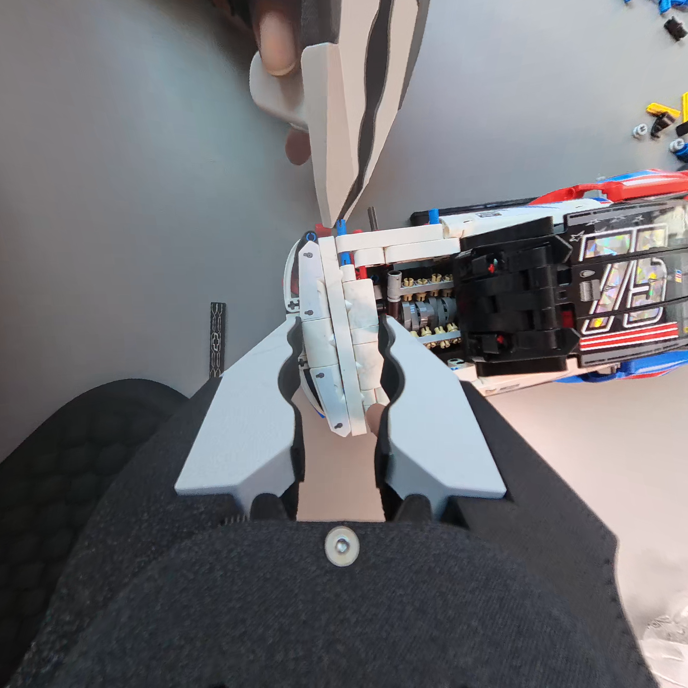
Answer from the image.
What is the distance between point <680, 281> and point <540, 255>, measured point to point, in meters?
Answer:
0.077
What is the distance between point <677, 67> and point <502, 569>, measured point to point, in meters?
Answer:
0.354
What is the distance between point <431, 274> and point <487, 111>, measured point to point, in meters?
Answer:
0.126
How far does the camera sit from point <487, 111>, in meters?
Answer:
0.192
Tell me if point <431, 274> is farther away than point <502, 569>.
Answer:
Yes.
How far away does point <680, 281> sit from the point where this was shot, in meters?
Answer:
0.135
